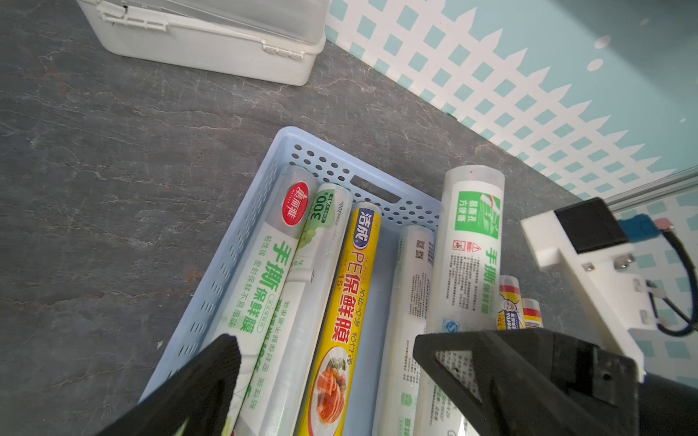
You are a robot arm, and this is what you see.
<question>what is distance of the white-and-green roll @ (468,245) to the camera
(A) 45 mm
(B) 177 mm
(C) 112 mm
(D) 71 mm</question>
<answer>(B) 177 mm</answer>
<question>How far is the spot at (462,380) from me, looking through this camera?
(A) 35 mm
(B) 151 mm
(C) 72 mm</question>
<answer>(B) 151 mm</answer>
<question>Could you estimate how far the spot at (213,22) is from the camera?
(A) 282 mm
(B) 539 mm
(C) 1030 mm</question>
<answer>(A) 282 mm</answer>
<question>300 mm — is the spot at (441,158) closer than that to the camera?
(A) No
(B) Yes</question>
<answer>(A) No</answer>
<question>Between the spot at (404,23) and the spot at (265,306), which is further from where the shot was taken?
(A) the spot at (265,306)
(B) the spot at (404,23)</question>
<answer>(B) the spot at (404,23)</answer>
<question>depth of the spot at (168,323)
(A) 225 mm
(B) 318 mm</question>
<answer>(A) 225 mm</answer>
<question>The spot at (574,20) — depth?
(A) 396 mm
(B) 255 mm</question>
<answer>(A) 396 mm</answer>
